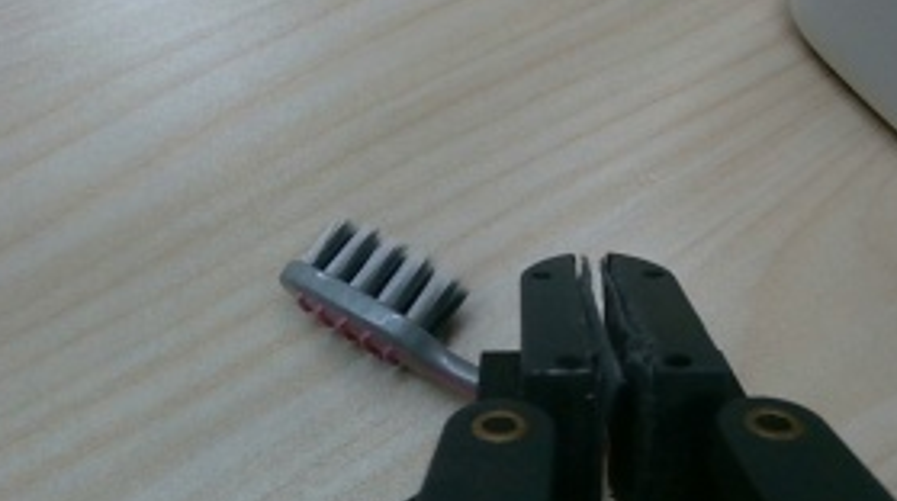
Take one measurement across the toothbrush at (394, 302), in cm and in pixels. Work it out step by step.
Real span: about 1.7 cm
Opposite edges: (368, 346), (422, 259)
Apparent span = sqrt((422 - 368)^2 + (346 - 259)^2) = 102 px
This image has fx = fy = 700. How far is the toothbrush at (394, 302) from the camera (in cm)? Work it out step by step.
Depth = focal length * real span / apparent span = 700 * 1.7 / 102 = 11.7 cm
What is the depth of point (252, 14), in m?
0.157
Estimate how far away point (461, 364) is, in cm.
11.8
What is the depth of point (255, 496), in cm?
11.3
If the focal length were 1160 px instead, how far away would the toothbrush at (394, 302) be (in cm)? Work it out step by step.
Depth = focal length * real span / apparent span = 1160 * 1.7 / 102 = 19.3 cm
